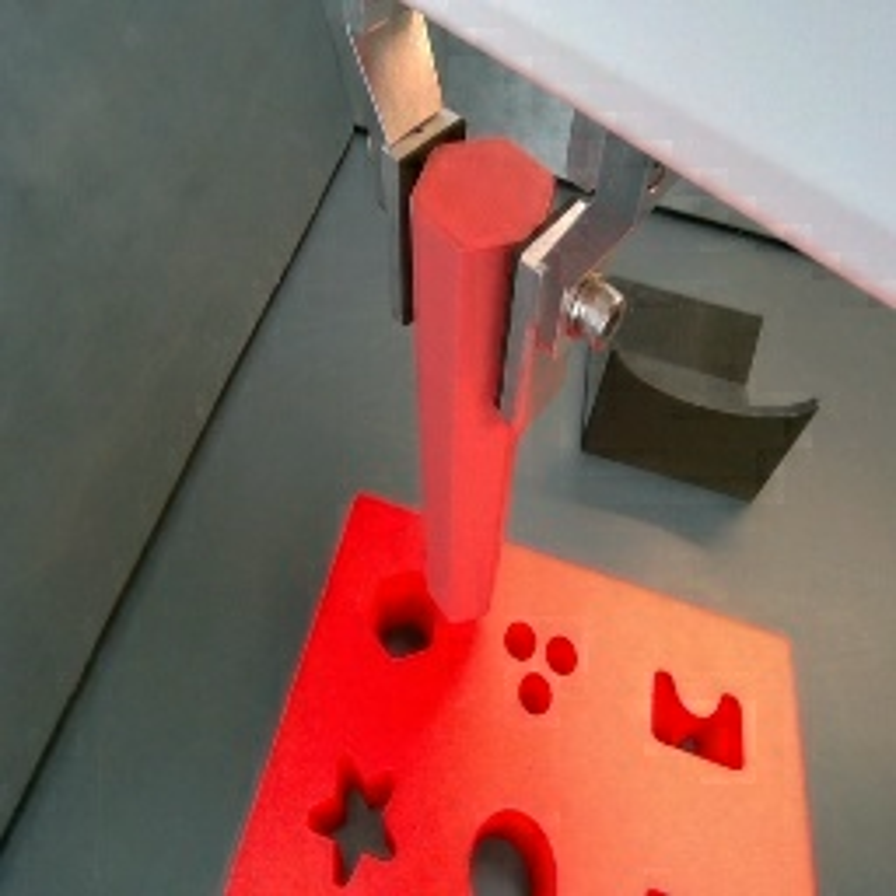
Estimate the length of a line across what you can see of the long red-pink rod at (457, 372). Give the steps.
Physical size ≈ 14.4 cm
Opposite edges: (427, 585), (490, 141)
Apparent size = √((490 - 427)² + (585 - 141)²) = 448 px
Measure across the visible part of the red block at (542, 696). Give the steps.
Physical size ≈ 23.6 cm
Opposite edges: (292, 696), (792, 696)
Apparent size = 792 - 292 = 500 px
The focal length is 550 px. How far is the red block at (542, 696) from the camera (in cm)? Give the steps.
Distance = focal length · physical size / apparent size = 550 · 23.6 / 500 = 26.0 cm
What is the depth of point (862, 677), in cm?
31.8
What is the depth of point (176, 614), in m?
0.312
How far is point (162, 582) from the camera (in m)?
0.320
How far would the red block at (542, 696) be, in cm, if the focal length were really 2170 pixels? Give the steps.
Distance = focal length · physical size / apparent size = 2170 · 23.6 / 500 = 102.4 cm
